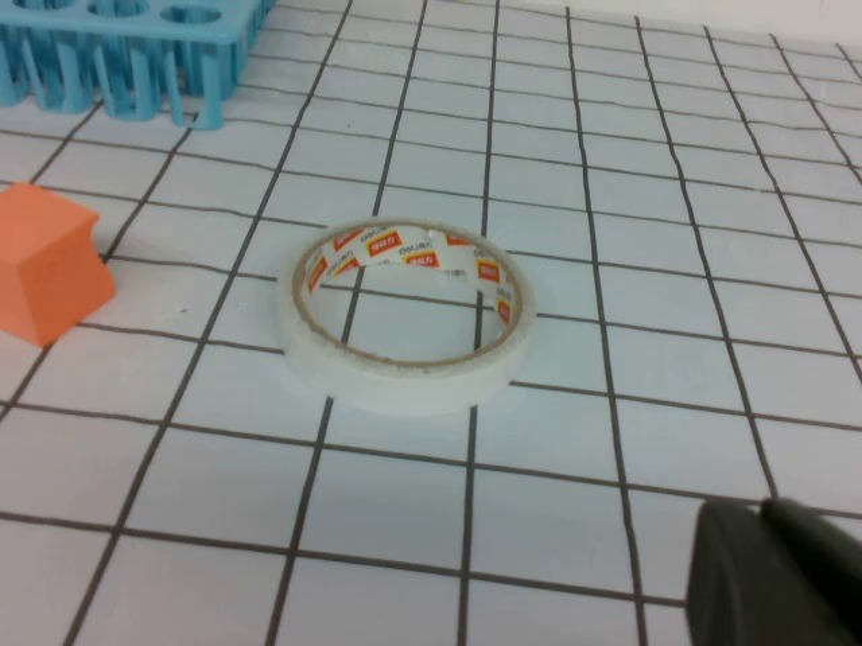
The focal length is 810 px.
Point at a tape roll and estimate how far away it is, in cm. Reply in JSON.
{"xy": [381, 384], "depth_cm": 28.2}
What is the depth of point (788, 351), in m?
0.342
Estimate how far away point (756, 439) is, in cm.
30.3
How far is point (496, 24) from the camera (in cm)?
56.2
